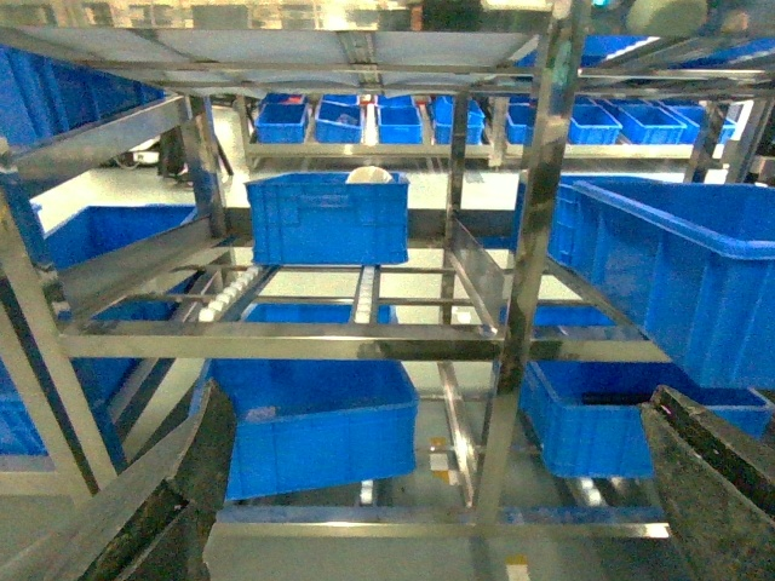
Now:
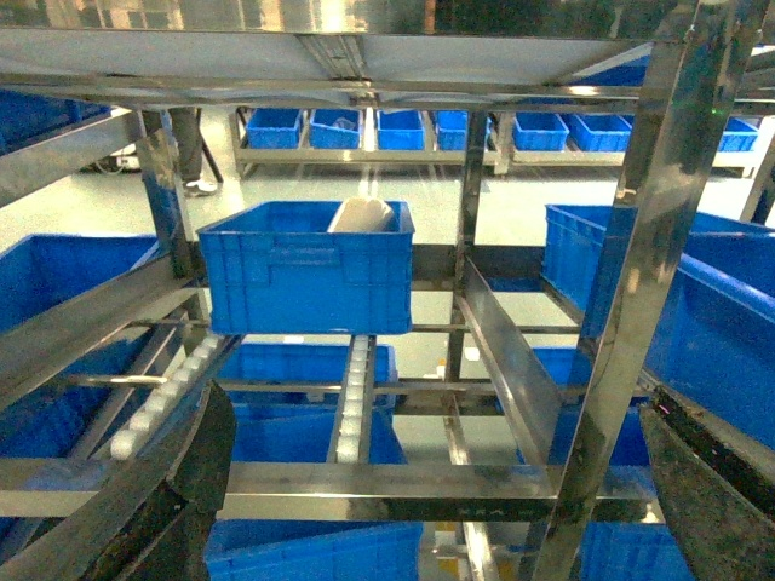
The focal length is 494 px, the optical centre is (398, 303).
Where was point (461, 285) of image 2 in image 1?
[450, 241]
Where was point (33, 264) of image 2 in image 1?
[92, 227]
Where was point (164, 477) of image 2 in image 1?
on the gripper
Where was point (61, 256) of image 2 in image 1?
[114, 221]
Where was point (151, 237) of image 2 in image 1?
[190, 206]
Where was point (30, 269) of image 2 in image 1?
[90, 230]
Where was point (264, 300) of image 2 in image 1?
[294, 237]
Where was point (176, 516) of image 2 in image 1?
on the gripper
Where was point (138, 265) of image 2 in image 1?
[186, 221]
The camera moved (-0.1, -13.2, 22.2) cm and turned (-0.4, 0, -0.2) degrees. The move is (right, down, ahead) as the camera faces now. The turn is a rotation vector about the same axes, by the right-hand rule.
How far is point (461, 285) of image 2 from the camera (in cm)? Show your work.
Same point in image 1: (450, 241)
Lens distortion: small
Without the rotation = (450, 241) rotated by (0.4, 0, 0.2) degrees = (450, 238)
Parallax in y = 238 - 285 = -47 px
Pixels from centre = 238 - 303 = -65 px
Depth = (focal length * move down - pixels from centre * move ahead) / parallax = (494 * (-13.2) - (-65) * 22.2) / (-47) = (-6520.8 - (-1443)) / (-47) = -5077.8 / (-47) = 108.0 cm
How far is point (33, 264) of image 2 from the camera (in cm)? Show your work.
Same point in image 1: (92, 227)
Lens distortion: small
Without the rotation = (92, 227) rotated by (0.4, 0, 0.2) degrees = (92, 222)
Parallax in x = 92 - 33 = 59 px
Pixels from centre = 92 - 398 = -306 px
Depth = (focal length * move right - pixels from centre * move ahead) / parallax = (494 * (-0.1) - (-306) * 22.2) / 59 = (-49.4 - (-6793.2)) / 59 = 6743.8 / 59 = 114.3 cm
